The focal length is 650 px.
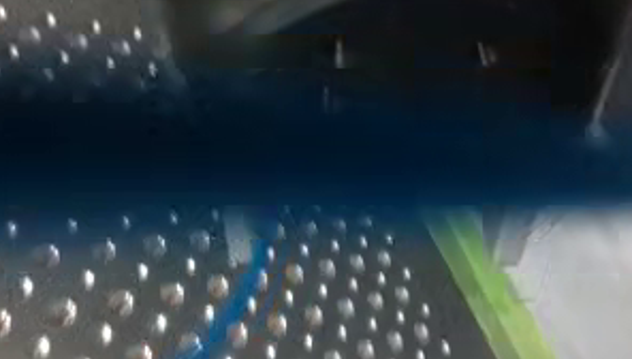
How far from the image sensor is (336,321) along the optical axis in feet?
0.908

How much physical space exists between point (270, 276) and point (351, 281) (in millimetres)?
46

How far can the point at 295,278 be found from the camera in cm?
27.8

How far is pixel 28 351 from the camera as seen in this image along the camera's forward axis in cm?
19.6

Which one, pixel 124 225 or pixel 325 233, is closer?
pixel 124 225

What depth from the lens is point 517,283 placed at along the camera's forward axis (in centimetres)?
38.7

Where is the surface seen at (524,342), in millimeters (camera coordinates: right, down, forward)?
(115, 90, 353)

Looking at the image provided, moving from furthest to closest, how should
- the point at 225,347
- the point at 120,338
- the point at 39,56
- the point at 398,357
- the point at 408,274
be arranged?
the point at 408,274
the point at 398,357
the point at 39,56
the point at 225,347
the point at 120,338

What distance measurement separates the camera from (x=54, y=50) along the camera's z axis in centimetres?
27.1

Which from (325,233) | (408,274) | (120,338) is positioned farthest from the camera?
(408,274)

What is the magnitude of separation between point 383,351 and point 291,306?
48mm

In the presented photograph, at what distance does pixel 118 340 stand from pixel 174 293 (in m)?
0.029

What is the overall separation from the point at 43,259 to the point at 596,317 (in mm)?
350

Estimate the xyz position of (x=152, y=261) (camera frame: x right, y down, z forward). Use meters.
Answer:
(-0.061, 0.031, 0.241)

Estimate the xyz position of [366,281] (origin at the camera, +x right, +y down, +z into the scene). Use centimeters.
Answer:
(2.4, 4.8, 30.3)

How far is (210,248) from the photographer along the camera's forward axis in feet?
0.856

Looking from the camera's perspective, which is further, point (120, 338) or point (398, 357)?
point (398, 357)

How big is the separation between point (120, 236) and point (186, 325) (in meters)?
0.041

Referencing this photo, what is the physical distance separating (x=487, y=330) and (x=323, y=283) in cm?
10.7

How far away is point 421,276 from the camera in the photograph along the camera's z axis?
331 mm

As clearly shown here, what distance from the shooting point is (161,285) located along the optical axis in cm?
23.7

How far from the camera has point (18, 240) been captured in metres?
0.215

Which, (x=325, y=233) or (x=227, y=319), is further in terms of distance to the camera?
(x=325, y=233)
